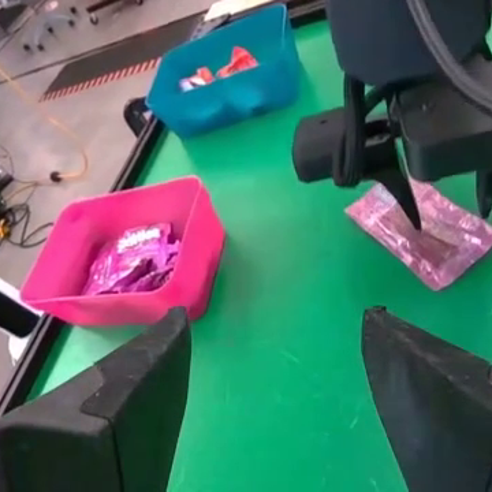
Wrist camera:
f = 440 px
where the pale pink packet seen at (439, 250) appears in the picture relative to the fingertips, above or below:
Above.
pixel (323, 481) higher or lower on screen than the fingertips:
Lower.
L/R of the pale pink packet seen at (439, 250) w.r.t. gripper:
Right.
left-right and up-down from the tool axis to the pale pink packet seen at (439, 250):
5.5 inches right, then 2.3 inches down.
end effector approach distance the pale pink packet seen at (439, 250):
8.4 inches.
